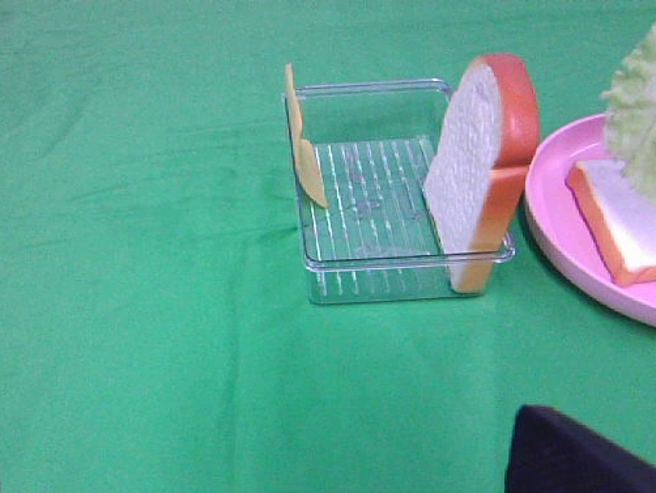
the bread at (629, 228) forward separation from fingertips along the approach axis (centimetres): 32.5
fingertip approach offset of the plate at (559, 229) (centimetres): 35.6
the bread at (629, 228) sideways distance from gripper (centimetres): 26.3 right
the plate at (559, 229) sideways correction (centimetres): 23.2 right
